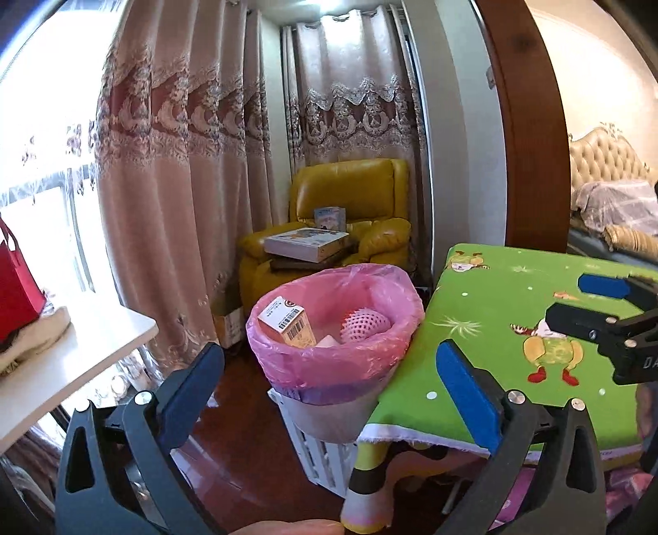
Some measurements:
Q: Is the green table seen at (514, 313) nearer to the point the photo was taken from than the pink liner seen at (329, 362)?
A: nope
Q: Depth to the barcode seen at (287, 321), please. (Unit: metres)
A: Maybe 0.345 m.
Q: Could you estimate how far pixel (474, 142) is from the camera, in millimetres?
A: Around 1126 mm.
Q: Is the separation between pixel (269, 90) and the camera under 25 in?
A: nope
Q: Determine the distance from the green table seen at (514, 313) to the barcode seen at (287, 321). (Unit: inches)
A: Best guess: 13.8 in.
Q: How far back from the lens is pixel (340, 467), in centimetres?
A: Its depth is about 46.8 cm.
